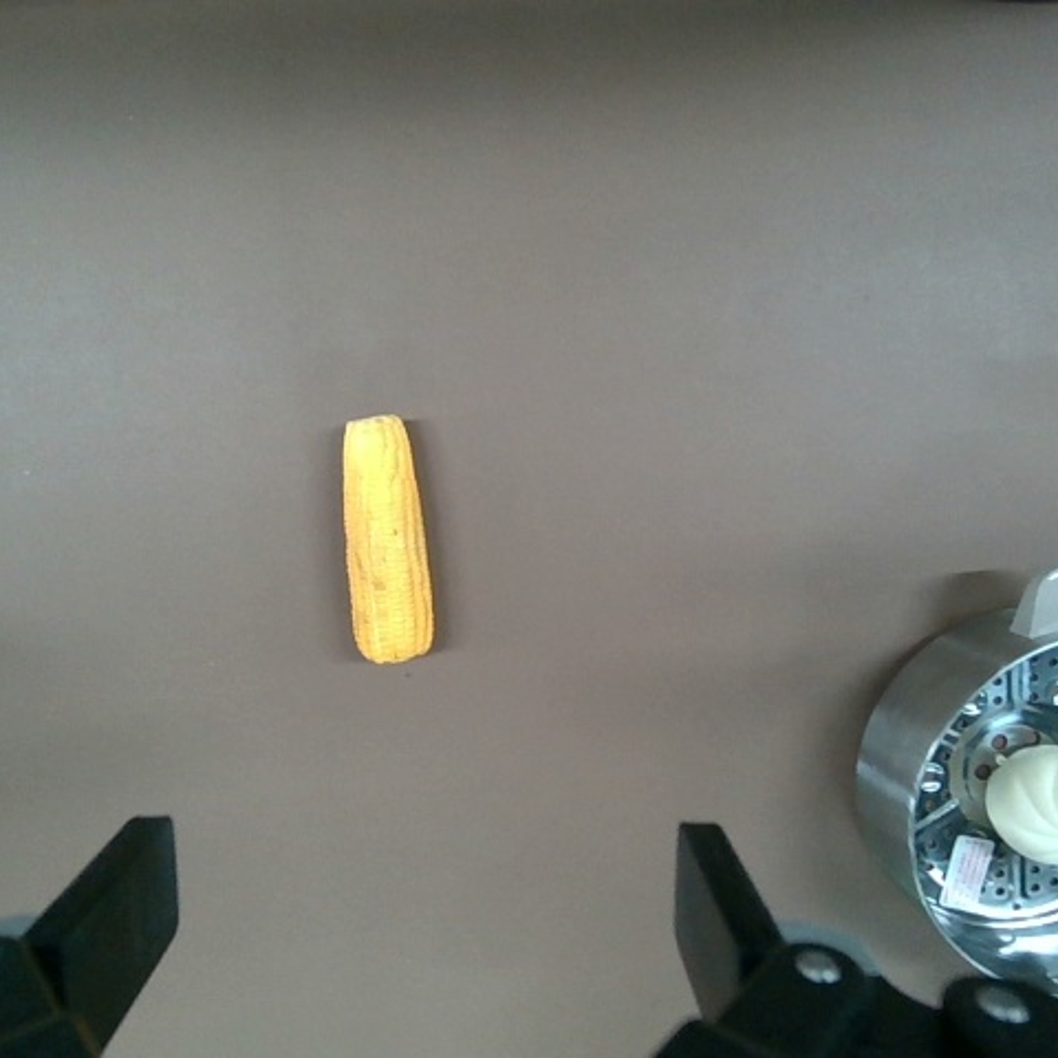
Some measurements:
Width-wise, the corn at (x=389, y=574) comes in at 4.8 cm.
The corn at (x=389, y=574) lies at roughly 52.8 cm from the camera.
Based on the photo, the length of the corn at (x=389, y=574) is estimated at 15.5 cm.
